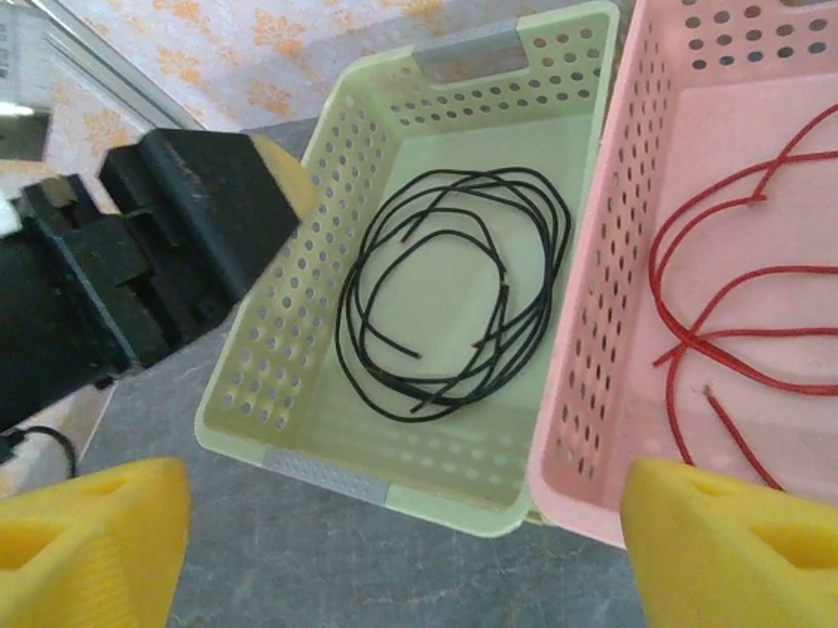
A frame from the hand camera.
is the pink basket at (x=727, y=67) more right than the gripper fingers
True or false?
true
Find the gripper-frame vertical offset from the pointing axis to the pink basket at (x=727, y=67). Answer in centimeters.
up 2.9 cm
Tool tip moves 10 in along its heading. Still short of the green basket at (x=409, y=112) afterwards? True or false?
true
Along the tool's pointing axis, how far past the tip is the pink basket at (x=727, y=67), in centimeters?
29.5 cm
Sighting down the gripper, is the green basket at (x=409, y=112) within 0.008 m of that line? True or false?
false
